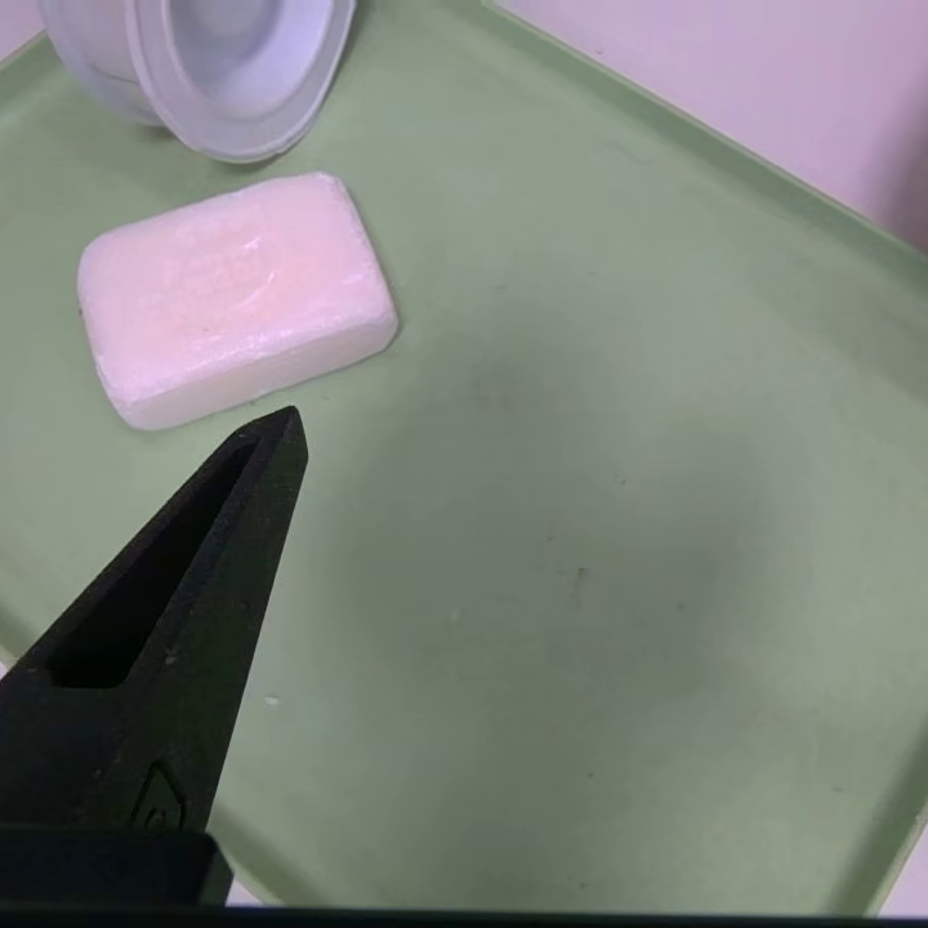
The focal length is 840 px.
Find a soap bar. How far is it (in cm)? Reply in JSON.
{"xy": [233, 298], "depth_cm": 24.2}
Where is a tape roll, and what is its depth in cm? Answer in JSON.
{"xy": [215, 66], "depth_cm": 26.4}
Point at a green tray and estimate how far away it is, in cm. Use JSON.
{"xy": [619, 619], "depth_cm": 24.0}
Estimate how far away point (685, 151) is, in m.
0.301
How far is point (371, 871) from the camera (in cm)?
21.4
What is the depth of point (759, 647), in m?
0.238
